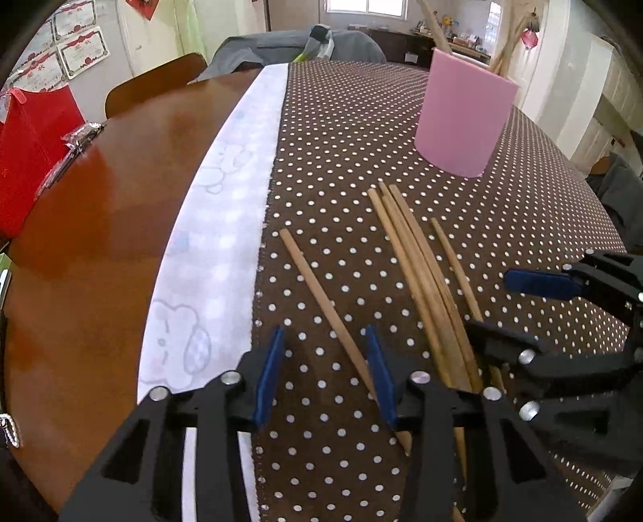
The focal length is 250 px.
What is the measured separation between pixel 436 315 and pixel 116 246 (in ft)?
0.82

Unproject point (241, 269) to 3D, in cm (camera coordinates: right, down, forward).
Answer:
(-5.0, 0.0, 14.5)

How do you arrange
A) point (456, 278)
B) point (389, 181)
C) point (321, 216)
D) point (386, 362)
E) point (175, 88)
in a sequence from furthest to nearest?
point (175, 88) → point (389, 181) → point (321, 216) → point (456, 278) → point (386, 362)

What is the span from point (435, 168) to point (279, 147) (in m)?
0.15

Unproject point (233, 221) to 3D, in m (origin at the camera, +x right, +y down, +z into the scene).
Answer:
(-0.063, -0.033, 0.164)

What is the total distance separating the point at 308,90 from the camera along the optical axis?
0.987ft

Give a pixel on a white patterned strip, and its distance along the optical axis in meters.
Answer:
[225, 201], 0.174 meters

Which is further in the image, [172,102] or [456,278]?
[172,102]

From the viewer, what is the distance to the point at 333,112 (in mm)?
253

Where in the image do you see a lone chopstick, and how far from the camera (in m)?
(317, 289), 0.137 m

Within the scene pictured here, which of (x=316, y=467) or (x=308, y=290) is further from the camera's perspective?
(x=308, y=290)

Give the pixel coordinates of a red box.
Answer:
(32, 141)

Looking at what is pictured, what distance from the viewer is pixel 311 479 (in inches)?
3.38

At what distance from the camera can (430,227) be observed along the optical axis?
0.16 meters

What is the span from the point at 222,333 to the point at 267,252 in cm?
5.6

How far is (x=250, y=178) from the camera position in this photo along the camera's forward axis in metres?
0.19

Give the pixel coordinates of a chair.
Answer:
(156,80)

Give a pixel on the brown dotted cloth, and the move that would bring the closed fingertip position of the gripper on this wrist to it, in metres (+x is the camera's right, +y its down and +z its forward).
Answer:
(361, 121), offset (0.043, -0.200, 0.110)

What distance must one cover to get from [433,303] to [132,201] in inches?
10.79

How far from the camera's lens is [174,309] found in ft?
0.42

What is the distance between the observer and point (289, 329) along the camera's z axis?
4.96 inches

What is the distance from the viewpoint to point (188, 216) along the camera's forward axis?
165 millimetres

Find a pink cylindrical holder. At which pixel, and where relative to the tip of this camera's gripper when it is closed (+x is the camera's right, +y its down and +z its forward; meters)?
[462, 121], offset (0.113, -0.155, 0.021)
